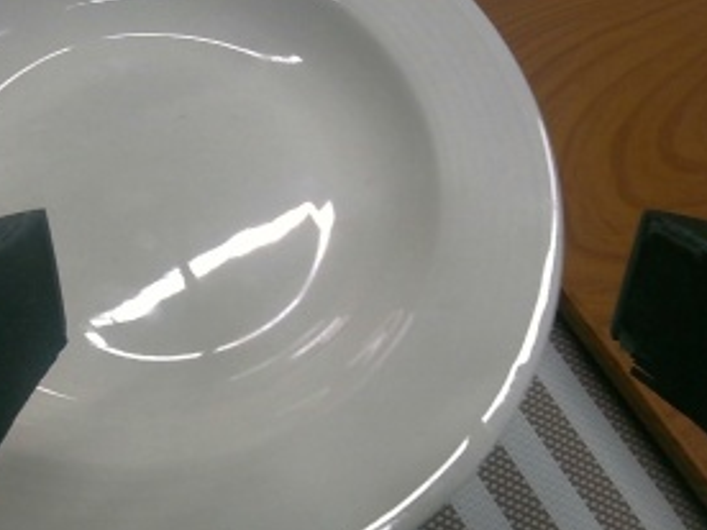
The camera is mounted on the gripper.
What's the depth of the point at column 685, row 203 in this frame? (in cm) 20.7 centimeters.
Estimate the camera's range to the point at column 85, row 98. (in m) 0.162 meters.
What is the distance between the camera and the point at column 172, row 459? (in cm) 12.1 centimeters.
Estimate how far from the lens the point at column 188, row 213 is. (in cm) 15.7 centimeters.
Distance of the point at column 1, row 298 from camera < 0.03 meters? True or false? False.
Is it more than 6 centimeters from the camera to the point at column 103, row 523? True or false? True.
